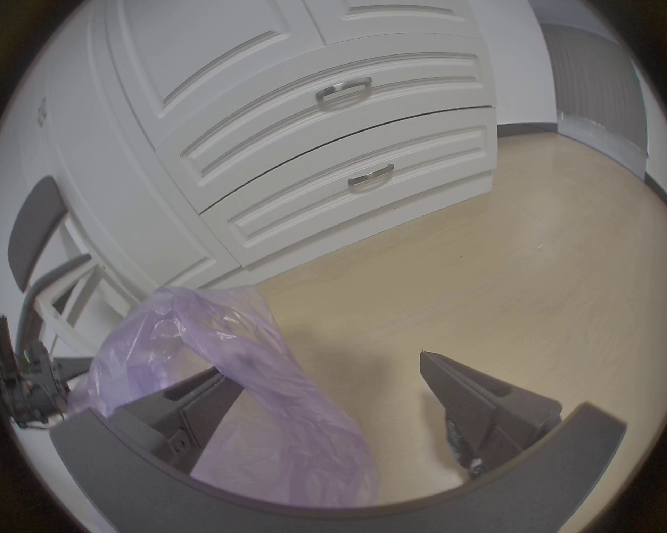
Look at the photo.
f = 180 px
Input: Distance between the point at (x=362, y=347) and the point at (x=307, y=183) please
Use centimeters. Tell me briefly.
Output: They're about 34.3 cm apart.
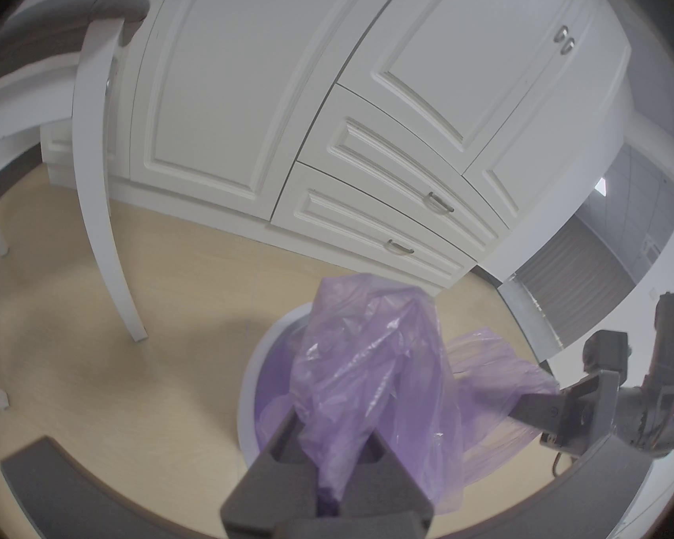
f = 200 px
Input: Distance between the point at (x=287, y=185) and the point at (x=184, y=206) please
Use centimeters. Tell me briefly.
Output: They're about 29.1 cm apart.
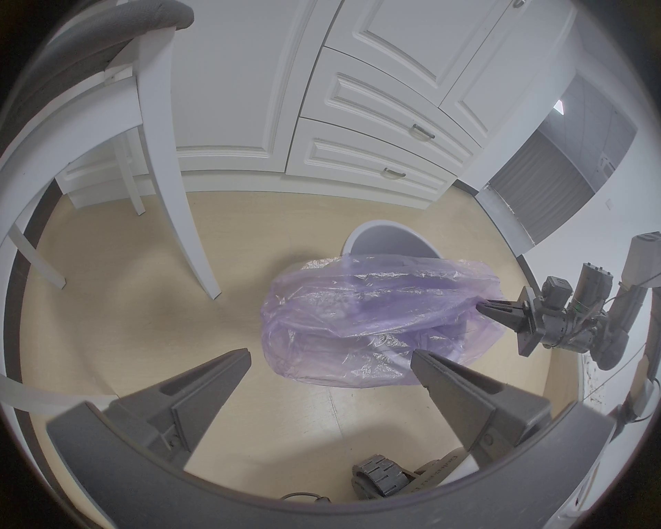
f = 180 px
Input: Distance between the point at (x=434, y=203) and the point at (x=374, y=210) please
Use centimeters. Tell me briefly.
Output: They're about 63.4 cm apart.
